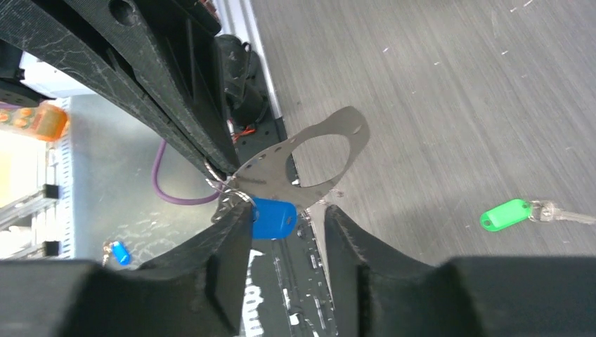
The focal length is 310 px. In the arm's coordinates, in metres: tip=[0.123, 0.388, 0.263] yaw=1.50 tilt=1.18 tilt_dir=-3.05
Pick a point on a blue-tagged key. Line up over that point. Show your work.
Blue-tagged key: at (274, 213)
Going straight down, the gripper lands at: (366, 237)
Offset right in the picture ≈ -0.011 m
Offset up in the picture ≈ -0.001 m
Picture right, in the arm's axes = (cos(yaw), sin(yaw)) = (cos(1.50), sin(1.50)) = (0.071, 0.997)
Picture up, in the arm's axes = (-sin(yaw), cos(yaw)) = (-0.997, 0.071)
Move = offset right · picture right + offset up · picture up = -0.011 · (0.071, 0.997) + (-0.001) · (-0.997, 0.071) = (0.000, -0.011) m
Goal = tip + move = (0.123, 0.388) + (0.000, -0.011) = (0.123, 0.377) m
Distance to move = √(0.000² + (-0.011)²) = 0.011 m
Lined up before the move (within 0.02 m)? 0.011 < 0.02, so yes
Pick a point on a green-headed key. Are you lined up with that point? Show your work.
Green-headed key: at (509, 213)
Going straight down, the gripper lands at: (366, 237)
Offset right in the picture ≈ 0.153 m
Offset up in the picture ≈ 0.020 m
Picture right, in the arm's axes = (cos(yaw), sin(yaw)) = (cos(1.50), sin(1.50)) = (0.071, 0.997)
Picture up, in the arm's axes = (-sin(yaw), cos(yaw)) = (-0.997, 0.071)
Move = offset right · picture right + offset up · picture up = 0.153 · (0.071, 0.997) + 0.020 · (-0.997, 0.071) = (-0.009, 0.154) m
Goal = tip + move = (0.123, 0.388) + (-0.009, 0.154) = (0.114, 0.542) m
Distance to move = √((-0.009)² + 0.154²) = 0.154 m
Lined up (within 0.02 m)? 0.154 ≥ 0.02, so no
